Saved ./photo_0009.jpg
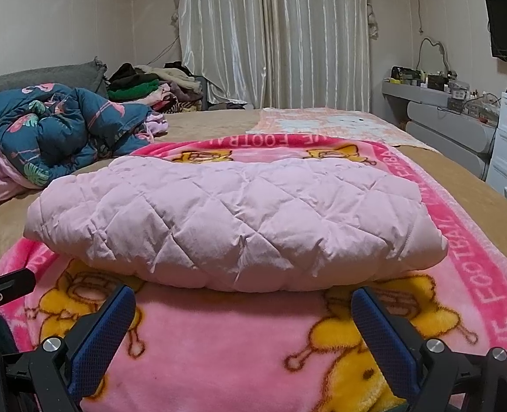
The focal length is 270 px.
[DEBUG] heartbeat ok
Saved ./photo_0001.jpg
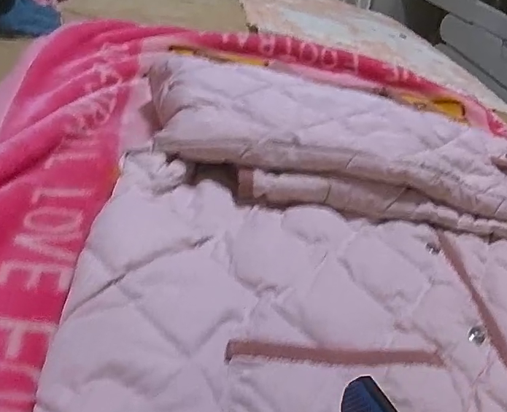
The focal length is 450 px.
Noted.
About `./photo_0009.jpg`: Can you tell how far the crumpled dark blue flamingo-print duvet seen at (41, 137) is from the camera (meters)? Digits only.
0.754
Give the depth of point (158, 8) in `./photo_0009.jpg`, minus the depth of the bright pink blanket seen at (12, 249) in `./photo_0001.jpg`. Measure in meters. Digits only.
2.156
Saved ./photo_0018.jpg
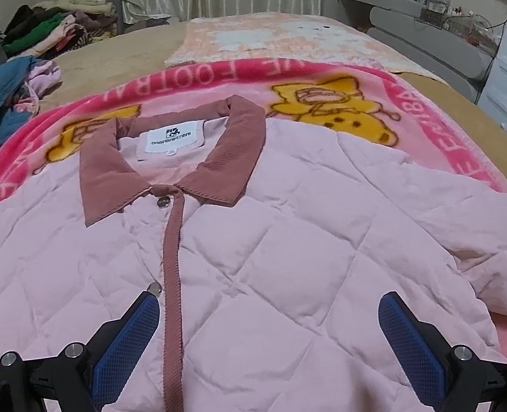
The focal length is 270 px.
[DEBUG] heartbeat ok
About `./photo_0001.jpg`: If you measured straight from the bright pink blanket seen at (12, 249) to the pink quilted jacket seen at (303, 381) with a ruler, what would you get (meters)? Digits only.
0.214
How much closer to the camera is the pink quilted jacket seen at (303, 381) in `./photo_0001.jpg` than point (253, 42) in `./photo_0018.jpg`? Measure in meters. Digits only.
0.505
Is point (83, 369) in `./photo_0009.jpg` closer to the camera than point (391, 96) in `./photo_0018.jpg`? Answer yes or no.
Yes.
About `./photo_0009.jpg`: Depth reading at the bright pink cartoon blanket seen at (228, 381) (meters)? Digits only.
0.212
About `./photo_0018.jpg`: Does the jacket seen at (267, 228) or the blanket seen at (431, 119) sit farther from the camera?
blanket
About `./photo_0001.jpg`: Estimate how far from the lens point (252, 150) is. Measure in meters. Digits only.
0.360
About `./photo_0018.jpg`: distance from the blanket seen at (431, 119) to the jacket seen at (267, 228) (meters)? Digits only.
0.388
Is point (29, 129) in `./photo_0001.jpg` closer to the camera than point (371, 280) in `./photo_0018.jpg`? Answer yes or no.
No.
